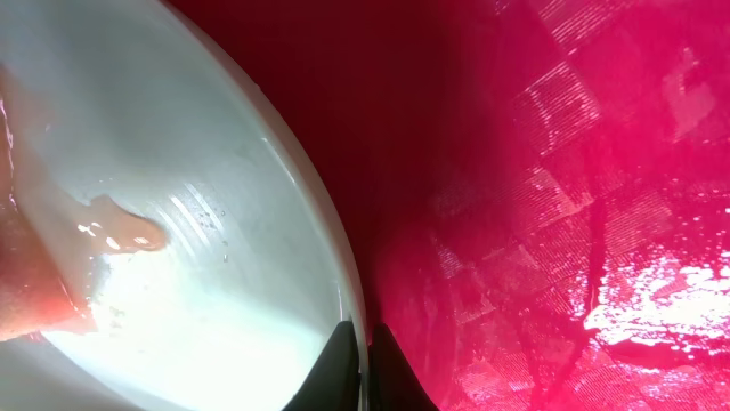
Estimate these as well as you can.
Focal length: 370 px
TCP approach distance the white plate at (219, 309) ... 2 centimeters
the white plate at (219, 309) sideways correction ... Left: 5 centimeters
